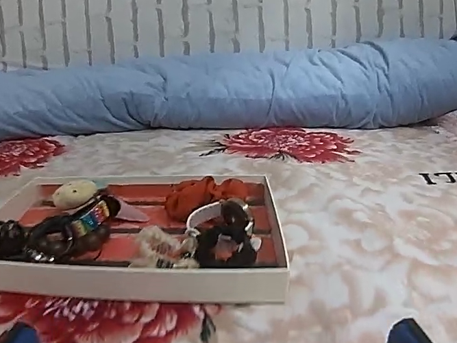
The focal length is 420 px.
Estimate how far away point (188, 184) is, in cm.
54.6
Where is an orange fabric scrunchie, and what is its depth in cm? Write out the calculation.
Position in the image: (185, 198)
Edges: (166, 208), (239, 180)
Apparent size = √((239 - 166)² + (208 - 180)²) = 78 px
True size ≈ 9.9 cm
Depth = focal length × true size / apparent size = 420 × 9.9 / 78 = 53.3 cm
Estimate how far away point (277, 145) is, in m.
0.80
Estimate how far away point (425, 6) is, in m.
1.21
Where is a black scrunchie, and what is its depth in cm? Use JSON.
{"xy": [208, 239], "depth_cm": 41.7}
